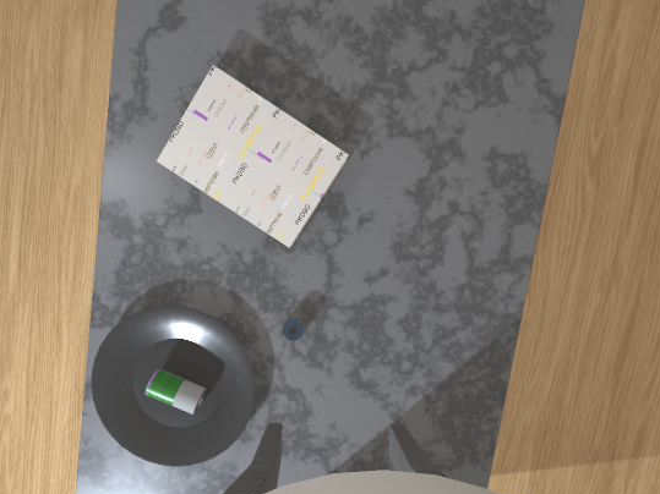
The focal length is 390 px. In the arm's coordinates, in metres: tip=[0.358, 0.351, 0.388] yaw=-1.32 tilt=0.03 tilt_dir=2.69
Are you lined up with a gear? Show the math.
Gear: pixel (290, 331)
Where the gripper would land: (323, 313)
Error right in the image: about -0.038 m
Error up in the image: about -0.020 m
Image right, in the arm's axes = (cos(yaw), sin(yaw)) = (cos(-1.32), sin(-1.32)) = (0.248, -0.969)
Image up, in the arm's axes = (-sin(yaw), cos(yaw)) = (0.969, 0.248)
Move = error right * image right + error up * image up = -0.038 * (0.248, -0.969) + (-0.020) * (0.969, 0.248) = (-0.029, 0.032) m
Target = tip + move = (0.358, 0.351) + (-0.029, 0.032) = (0.329, 0.383) m
Distance to move = sqrt((-0.029)^2 + 0.032^2) = 0.043 m
Lined up (within 0.02 m)? 0.043 >= 0.02, so no
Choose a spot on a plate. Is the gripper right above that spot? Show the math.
Plate: pixel (186, 357)
Where the gripper would land: (323, 313)
Error right in the image: about -0.166 m
Error up in the image: about -0.055 m
Image right, in the arm's axes = (cos(yaw), sin(yaw)) = (cos(-1.32), sin(-1.32)) = (0.248, -0.969)
Image up, in the arm's axes = (-sin(yaw), cos(yaw)) = (0.969, 0.248)
Move = error right * image right + error up * image up = -0.166 * (0.248, -0.969) + (-0.055) * (0.969, 0.248) = (-0.094, 0.147) m
Target = tip + move = (0.358, 0.351) + (-0.094, 0.147) = (0.264, 0.498) m
Distance to move = sqrt((-0.094)^2 + 0.147^2) = 0.174 m
Lined up (within 0.02 m)? 0.174 >= 0.02, so no
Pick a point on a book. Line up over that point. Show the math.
Book: pixel (252, 157)
Where the gripper would land: (323, 313)
Error right in the image: about -0.079 m
Error up in the image: about 0.177 m
Image right, in the arm's axes = (cos(yaw), sin(yaw)) = (cos(-1.32), sin(-1.32)) = (0.248, -0.969)
Image up, in the arm's axes = (-sin(yaw), cos(yaw)) = (0.969, 0.248)
Move = error right * image right + error up * image up = -0.079 * (0.248, -0.969) + 0.177 * (0.969, 0.248) = (0.152, 0.120) m
Target = tip + move = (0.358, 0.351) + (0.152, 0.120) = (0.510, 0.471) m
Distance to move = sqrt(0.152^2 + 0.120^2) = 0.194 m
Lined up before the move (within 0.02 m)? 0.194 >= 0.02, so no
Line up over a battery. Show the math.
Battery: pixel (175, 391)
Where the gripper would land: (323, 313)
Error right in the image: about -0.169 m
Error up in the image: about -0.087 m
Image right, in the arm's axes = (cos(yaw), sin(yaw)) = (cos(-1.32), sin(-1.32)) = (0.248, -0.969)
Image up, in the arm's axes = (-sin(yaw), cos(yaw)) = (0.969, 0.248)
Move = error right * image right + error up * image up = -0.169 * (0.248, -0.969) + (-0.087) * (0.969, 0.248) = (-0.126, 0.142) m
Target = tip + move = (0.358, 0.351) + (-0.126, 0.142) = (0.232, 0.493) m
Distance to move = sqrt((-0.126)^2 + 0.142^2) = 0.190 m
Lined up before the move (within 0.02 m)? 0.190 >= 0.02, so no
